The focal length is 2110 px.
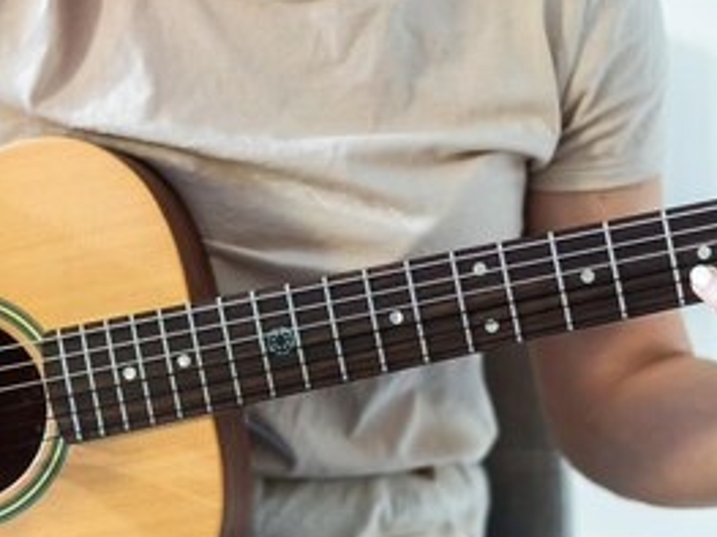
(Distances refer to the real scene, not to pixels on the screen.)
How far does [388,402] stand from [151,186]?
0.20 metres

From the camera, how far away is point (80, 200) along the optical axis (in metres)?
1.24

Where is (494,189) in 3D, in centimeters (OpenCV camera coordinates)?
(8, -5, 129)

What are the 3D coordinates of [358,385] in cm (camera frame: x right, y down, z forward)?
(0, 7, 130)

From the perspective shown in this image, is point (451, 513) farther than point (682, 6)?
No

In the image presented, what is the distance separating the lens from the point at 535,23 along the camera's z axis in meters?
1.27

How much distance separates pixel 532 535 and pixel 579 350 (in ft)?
0.42

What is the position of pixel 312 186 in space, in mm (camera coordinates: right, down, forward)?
(-28, -50, 1286)

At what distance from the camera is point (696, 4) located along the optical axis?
1.81 metres

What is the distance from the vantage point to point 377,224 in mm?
1278

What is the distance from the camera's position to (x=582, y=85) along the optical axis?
1292 mm

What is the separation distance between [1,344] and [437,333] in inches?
10.6

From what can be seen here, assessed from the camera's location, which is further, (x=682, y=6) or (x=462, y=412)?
(x=682, y=6)

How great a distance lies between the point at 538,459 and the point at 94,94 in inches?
14.5

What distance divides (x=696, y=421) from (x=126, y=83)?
0.40m

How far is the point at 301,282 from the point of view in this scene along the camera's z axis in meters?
1.26

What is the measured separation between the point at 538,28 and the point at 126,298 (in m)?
0.29

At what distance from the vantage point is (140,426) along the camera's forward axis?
1.21 metres

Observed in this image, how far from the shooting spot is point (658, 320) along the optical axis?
1338mm

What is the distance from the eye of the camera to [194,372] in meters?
1.21

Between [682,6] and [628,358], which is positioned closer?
[628,358]
